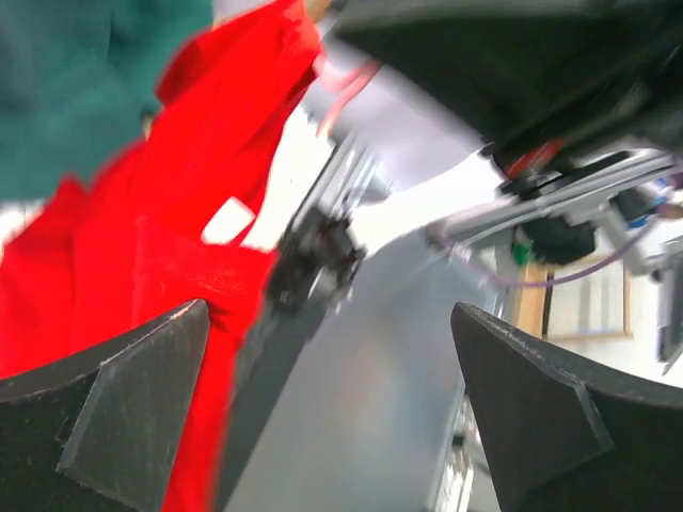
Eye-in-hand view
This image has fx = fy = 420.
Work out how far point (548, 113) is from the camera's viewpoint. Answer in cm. Roughly 15.0 centimeters from the viewpoint.
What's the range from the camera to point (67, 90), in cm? Somewhere near 45.8 centimeters.
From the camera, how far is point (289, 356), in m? 0.632 meters from the camera.
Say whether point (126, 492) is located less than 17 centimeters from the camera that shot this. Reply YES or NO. YES
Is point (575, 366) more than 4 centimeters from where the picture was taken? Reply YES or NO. YES
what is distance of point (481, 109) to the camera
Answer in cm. Depth: 15.8 centimeters.
